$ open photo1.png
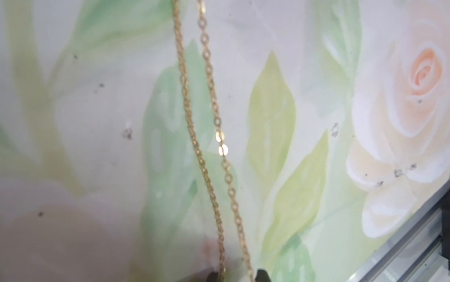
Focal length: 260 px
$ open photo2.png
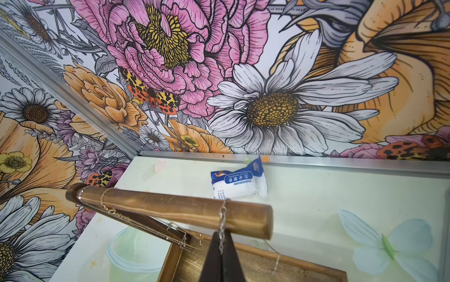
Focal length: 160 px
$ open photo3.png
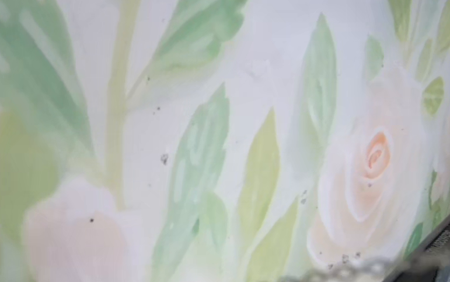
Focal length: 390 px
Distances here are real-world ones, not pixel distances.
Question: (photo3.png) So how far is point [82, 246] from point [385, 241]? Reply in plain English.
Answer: It's about 21.7 centimeters.

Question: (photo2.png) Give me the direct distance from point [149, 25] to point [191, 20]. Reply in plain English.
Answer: Around 8.2 centimeters, point to point.

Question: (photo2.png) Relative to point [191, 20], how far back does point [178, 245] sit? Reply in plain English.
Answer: Point [178, 245] is 10.0 centimeters farther back.

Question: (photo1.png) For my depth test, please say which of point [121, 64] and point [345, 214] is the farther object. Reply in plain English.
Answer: My answer is point [345, 214].

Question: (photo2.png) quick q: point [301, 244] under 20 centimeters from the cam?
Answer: No

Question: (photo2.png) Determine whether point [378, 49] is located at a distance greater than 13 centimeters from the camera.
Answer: Yes

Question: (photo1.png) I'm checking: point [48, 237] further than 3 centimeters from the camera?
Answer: Yes

